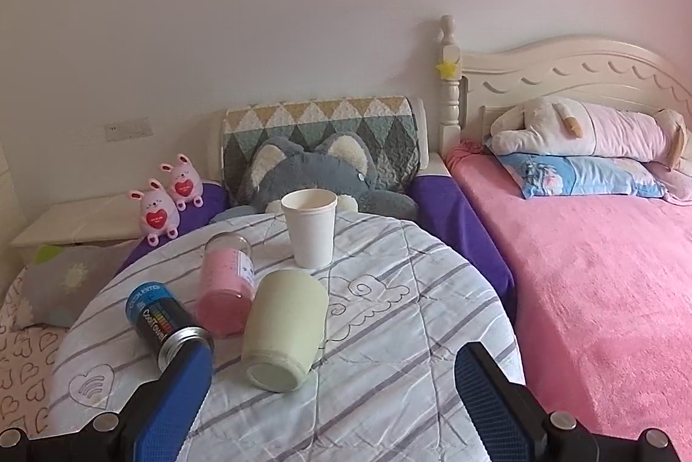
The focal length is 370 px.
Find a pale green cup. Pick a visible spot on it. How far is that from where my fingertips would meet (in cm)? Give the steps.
Where the fingertips would meet: pixel (334, 352), depth ≈ 12.9 cm
Pale green cup: pixel (286, 332), depth ≈ 32.9 cm
Ahead = object depth - fingertip depth = 32.9 - 12.9 = 20.0 cm
Right of the fingertips ≈ -4.1 cm
Down from the fingertips ≈ 3.7 cm
Distance = √(ahead² + right² + down²) = √(20.0² + (-4.1)² + 3.7²) = 20.7 cm
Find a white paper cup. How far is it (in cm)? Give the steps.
Location: (310, 227)
Edges: (287, 229), (334, 229)
Size in the image = 334 - 287 = 47 px
Real size ≈ 6.2 cm
Depth = focal length × real size / size in the image = 370 × 6.2 / 47 = 48.8 cm
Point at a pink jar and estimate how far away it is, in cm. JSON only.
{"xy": [223, 286], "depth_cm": 38.5}
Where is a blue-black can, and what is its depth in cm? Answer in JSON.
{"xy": [162, 322], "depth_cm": 33.8}
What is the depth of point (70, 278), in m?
1.061
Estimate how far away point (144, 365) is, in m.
0.365
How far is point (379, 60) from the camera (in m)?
1.230
